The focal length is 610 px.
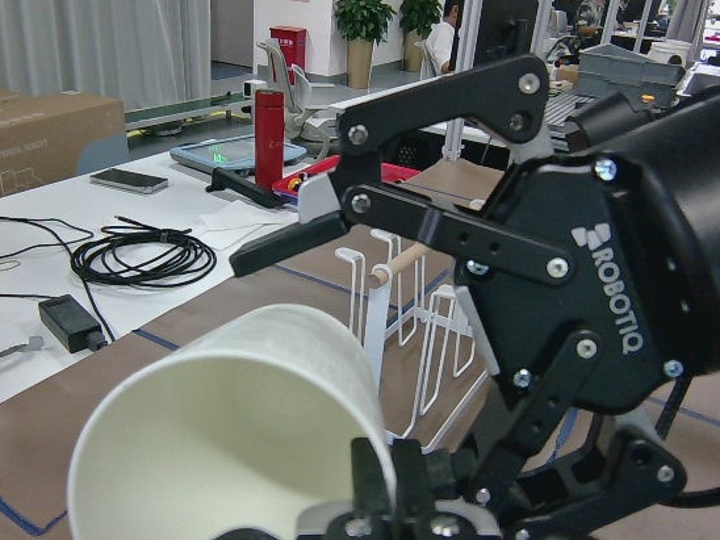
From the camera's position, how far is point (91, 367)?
2.152 feet

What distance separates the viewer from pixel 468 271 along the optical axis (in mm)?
176

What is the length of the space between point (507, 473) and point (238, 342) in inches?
3.55

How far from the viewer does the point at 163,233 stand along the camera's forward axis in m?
1.108

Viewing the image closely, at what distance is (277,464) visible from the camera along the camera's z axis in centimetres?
21.2

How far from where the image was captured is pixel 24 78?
3.503 meters

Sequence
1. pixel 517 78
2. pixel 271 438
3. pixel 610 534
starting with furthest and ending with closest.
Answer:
pixel 610 534 → pixel 271 438 → pixel 517 78

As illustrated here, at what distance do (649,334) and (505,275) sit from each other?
1.73 inches

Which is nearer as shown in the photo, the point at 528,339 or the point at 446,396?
the point at 528,339

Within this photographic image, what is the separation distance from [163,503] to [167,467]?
0.034 feet

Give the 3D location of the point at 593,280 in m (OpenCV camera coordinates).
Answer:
(0.065, 0.003, 0.172)

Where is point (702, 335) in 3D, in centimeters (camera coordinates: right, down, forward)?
(8.8, 1.7, 15.9)

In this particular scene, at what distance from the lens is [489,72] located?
0.163 metres

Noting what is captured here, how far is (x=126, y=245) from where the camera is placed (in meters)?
1.085

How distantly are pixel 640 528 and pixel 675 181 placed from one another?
0.471 m

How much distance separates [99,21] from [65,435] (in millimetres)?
3925

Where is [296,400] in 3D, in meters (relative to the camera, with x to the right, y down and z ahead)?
(-0.022, 0.046, 0.215)

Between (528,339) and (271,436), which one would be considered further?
(271,436)

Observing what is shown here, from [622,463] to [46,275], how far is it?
98.6cm

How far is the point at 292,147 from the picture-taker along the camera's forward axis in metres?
1.540

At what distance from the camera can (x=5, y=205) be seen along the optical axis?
120.8cm

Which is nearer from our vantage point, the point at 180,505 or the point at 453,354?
the point at 180,505

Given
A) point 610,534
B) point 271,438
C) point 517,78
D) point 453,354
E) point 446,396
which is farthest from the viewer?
point 453,354
